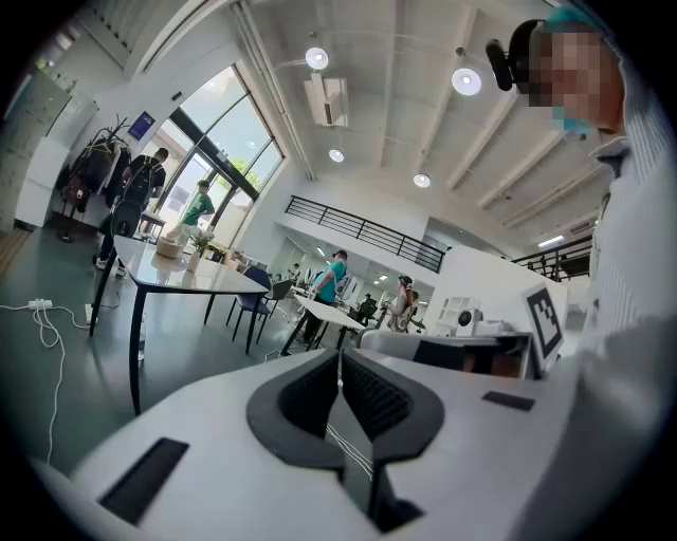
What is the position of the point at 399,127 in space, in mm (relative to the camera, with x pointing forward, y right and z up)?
(4142, 2039, 4808)

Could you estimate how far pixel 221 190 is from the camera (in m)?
3.721

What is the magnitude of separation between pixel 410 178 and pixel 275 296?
697.5 centimetres

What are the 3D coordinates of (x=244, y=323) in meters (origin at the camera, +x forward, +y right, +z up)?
(2.186, -1.442, -0.839)

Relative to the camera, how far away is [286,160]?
17.244 ft

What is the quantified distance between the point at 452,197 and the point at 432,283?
4015 millimetres

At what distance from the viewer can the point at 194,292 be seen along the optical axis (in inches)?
25.51

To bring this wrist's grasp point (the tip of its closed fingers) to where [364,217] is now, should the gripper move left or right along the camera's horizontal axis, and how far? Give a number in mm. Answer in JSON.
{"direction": "right", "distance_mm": 985}

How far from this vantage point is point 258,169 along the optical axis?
4.681 metres

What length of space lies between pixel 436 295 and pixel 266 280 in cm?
504.9

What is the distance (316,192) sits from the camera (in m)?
6.413

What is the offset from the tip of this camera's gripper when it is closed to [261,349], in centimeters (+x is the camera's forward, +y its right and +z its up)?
(168.9, -98.7, -96.5)

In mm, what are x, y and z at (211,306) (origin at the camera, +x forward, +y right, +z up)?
(1549, -1486, -438)

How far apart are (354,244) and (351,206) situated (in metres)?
1.651

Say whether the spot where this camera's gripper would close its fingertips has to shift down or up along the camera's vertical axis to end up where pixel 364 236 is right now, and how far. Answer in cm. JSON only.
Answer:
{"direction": "up", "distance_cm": 130.2}

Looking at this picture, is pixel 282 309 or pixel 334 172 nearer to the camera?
pixel 282 309

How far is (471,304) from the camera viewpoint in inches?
115.56

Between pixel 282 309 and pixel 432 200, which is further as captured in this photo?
pixel 432 200

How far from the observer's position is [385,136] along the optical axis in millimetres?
4468

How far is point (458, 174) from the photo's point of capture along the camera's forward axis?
4.728 m

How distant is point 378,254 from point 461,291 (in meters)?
2.935

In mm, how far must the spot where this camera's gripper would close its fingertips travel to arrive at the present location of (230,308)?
3100

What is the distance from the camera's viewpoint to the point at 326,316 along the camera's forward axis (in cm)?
163.7

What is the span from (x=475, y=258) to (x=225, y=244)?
25.471 feet

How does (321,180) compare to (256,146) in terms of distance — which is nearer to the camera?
(256,146)
